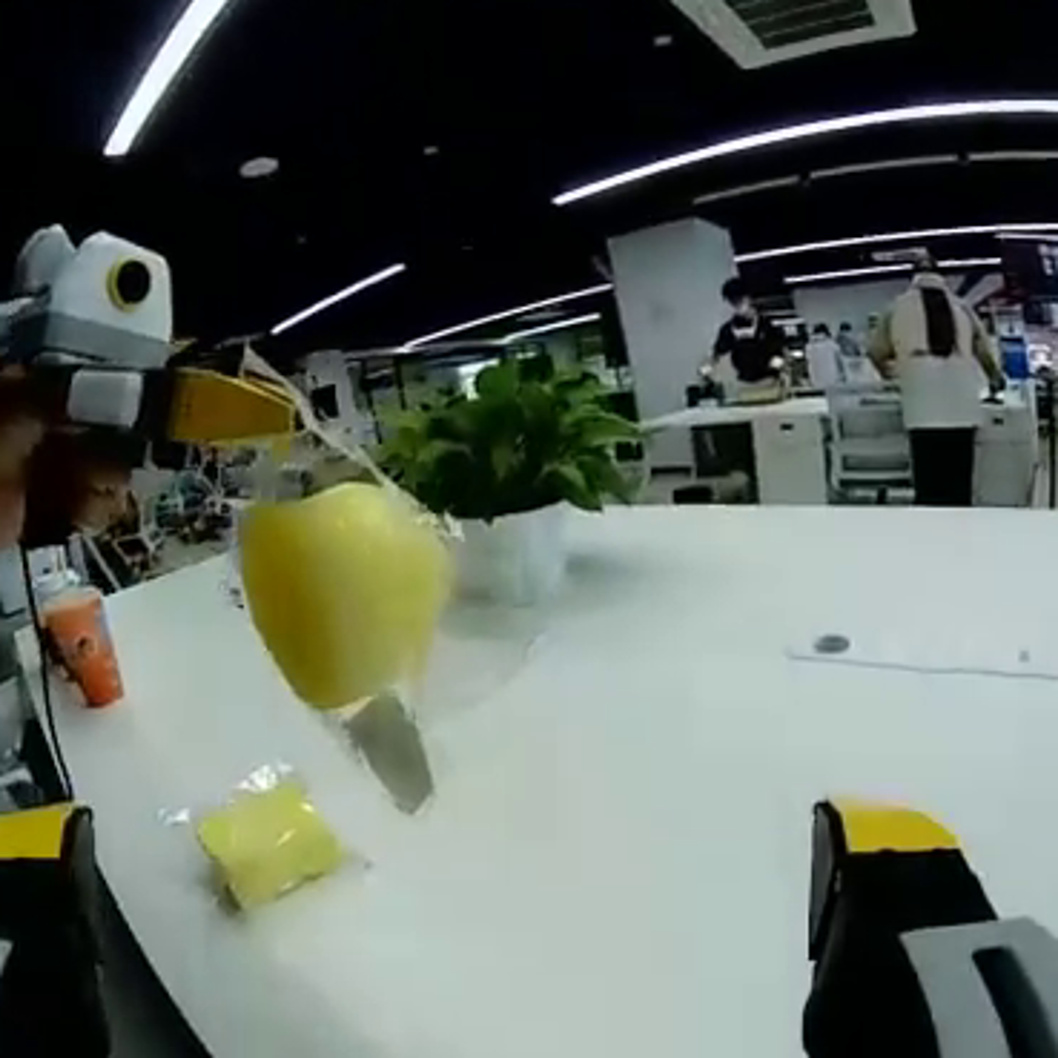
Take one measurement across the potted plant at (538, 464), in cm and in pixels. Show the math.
Actual span: about 26.5 cm
Edge pixels: (456, 517), (616, 415)
Span in pixels = sqrt((616 - 456)^2 + (517 - 415)^2) = 190 px
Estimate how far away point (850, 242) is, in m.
4.498
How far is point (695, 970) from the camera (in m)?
0.236
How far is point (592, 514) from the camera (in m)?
1.406
